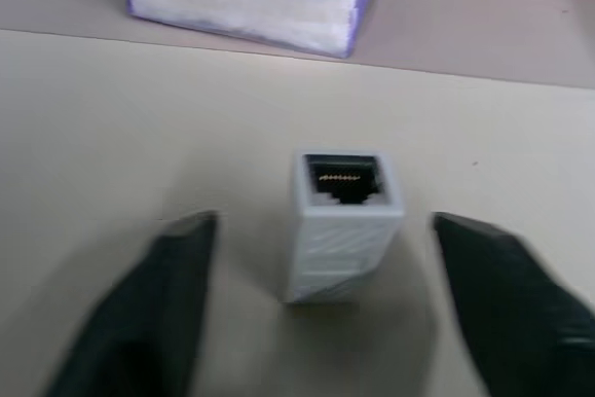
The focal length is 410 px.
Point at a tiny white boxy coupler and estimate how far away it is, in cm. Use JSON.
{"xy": [342, 225], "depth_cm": 8.4}
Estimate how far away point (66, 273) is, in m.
0.098
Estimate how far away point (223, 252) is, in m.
0.107
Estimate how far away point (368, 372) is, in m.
0.090
